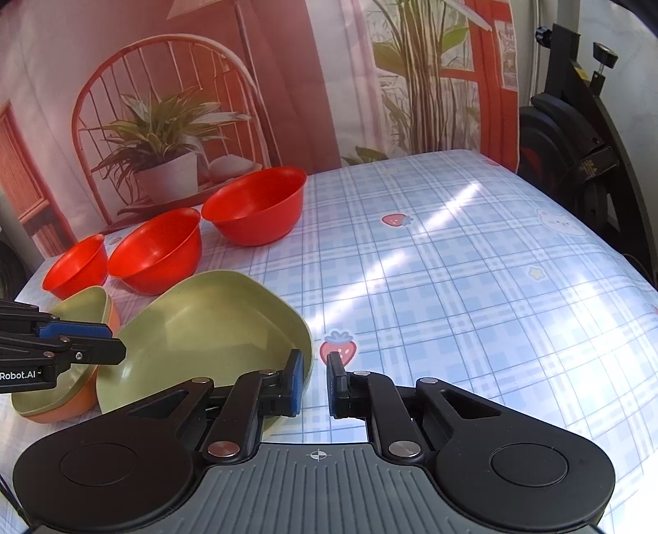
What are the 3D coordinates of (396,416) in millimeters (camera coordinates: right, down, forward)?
(20, 32, 69)

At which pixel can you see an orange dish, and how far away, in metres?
(78, 405), 0.189 metres

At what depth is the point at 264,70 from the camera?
16.90 inches

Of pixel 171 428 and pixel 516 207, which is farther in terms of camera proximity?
pixel 516 207

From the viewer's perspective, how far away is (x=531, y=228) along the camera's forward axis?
25.4cm

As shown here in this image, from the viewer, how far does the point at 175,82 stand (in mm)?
418

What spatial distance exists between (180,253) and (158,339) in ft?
0.32

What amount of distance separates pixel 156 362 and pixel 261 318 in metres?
0.09

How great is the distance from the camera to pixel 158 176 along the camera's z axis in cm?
53.9

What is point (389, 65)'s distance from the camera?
1.406 feet

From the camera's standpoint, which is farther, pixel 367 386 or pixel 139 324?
pixel 139 324

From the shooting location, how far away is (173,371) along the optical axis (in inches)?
7.54

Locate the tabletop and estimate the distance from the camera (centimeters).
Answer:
[473, 267], 23.6 centimeters

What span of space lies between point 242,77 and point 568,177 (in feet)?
2.21

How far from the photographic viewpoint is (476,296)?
0.21 m

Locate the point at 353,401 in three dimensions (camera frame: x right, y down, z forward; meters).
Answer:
(0.013, 0.038, 0.097)

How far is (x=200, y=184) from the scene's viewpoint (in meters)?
0.56

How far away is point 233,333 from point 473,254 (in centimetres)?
20.9

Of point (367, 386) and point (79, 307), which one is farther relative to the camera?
point (79, 307)
